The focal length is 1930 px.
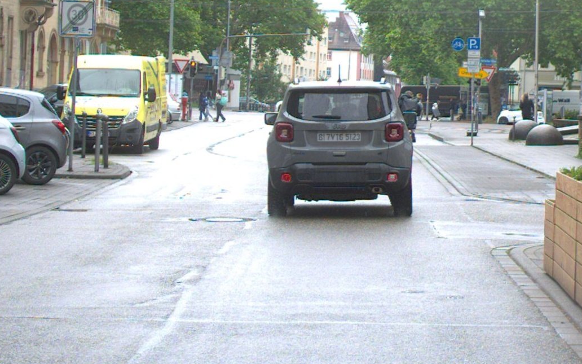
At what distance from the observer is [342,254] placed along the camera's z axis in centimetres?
1855

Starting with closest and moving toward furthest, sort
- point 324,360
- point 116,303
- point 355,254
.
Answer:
1. point 324,360
2. point 116,303
3. point 355,254

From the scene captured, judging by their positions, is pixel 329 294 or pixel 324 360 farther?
pixel 329 294

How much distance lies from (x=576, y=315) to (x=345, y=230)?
7.49m

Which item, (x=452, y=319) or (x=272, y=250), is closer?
(x=452, y=319)

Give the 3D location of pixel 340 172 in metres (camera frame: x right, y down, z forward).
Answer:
(0.58, -0.11, 22.75)

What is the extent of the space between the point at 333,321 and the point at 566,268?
126 inches

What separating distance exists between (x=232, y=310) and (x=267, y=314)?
0.31 m

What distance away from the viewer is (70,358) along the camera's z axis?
1142cm

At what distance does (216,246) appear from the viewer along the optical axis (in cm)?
1916

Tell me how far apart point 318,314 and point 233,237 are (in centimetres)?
648

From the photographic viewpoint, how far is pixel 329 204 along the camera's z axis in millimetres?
23189

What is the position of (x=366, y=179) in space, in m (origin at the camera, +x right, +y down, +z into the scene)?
(0.89, -0.03, 22.78)

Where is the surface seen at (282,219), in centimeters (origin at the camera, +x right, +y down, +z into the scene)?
(-11, 45, 2298)

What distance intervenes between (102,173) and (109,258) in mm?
15374

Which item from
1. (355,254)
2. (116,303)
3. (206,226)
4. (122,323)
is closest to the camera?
(122,323)

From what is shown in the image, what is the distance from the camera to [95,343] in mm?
12031

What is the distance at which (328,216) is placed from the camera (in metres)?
23.8

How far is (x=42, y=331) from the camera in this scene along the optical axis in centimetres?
1238

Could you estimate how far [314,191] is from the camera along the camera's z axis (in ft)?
75.2

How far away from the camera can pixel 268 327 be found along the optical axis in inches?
505

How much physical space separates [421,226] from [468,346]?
10.3 metres

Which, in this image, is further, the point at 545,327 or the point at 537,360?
the point at 545,327
